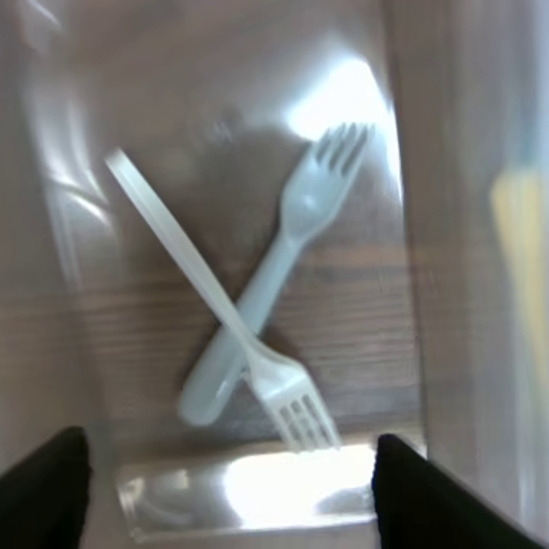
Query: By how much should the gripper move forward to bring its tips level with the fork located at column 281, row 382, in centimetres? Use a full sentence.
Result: Along where the gripper points, the separation between its tips and the fork located at column 281, row 382 is 12.7 centimetres.
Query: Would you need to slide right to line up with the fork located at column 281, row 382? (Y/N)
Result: Y.
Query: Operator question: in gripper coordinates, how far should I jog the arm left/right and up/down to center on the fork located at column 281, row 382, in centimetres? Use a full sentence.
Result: In the end effector's frame, pointing the fingers straight at the fork located at column 281, row 382 calls for a shift of 2.4 centimetres right and 8.4 centimetres down.
